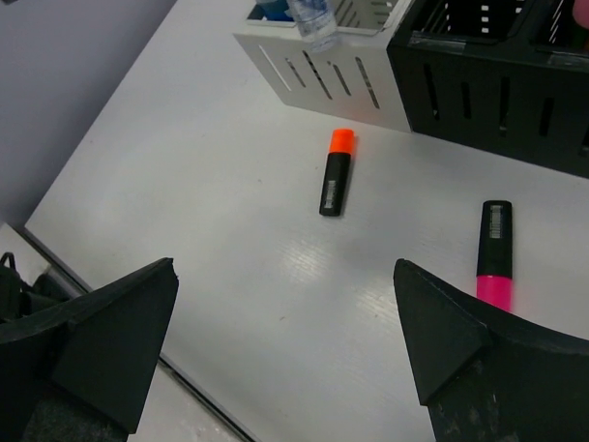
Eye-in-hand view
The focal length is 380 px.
Operator: which is nearer, the point at column 265, row 58 or the point at column 116, row 101
Robot: point at column 265, row 58
Operator: Which is the closer of the two, the point at column 114, row 54 or the point at column 96, row 222?
Robot: point at column 96, row 222
Operator: How far does the point at column 340, row 286 lie from the point of view of this shot (inches)? Just the number.
Robot: 15.1
Operator: distance from the point at column 96, row 222 to the point at column 116, row 101 (inches)? Just the number.
Robot: 10.1
